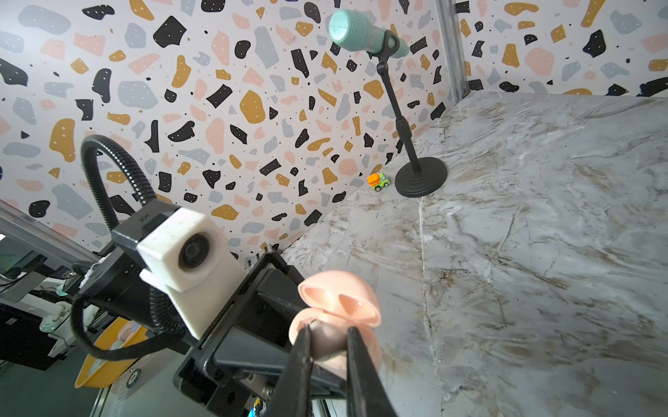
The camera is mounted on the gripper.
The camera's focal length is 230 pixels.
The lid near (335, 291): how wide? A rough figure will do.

approx. 2 centimetres

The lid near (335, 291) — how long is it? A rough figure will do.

approx. 4 centimetres

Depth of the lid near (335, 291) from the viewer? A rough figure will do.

approx. 12 centimetres

